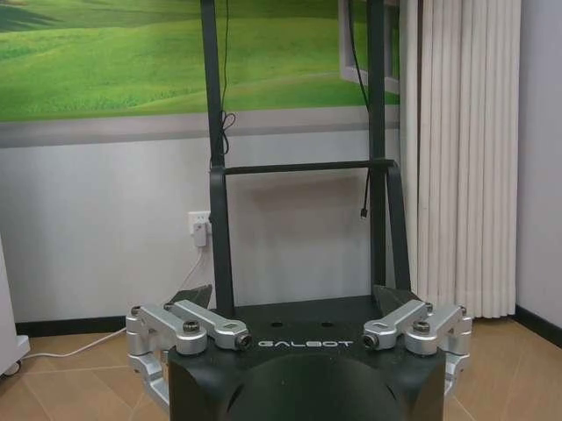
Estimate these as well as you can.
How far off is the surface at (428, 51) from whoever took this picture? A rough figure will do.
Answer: Depth: 1.1 m.
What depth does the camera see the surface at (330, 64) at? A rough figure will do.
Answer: The camera is 1.2 m from the surface at (330, 64).
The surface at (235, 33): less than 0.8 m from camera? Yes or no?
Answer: No
